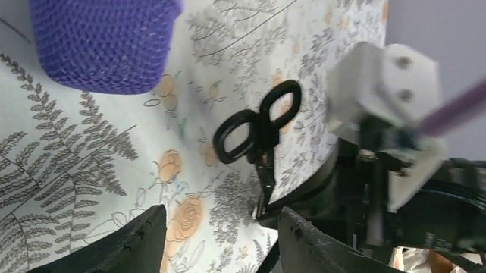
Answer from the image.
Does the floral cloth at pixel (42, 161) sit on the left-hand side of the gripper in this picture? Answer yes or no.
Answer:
yes
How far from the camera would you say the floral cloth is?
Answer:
12.5 centimetres
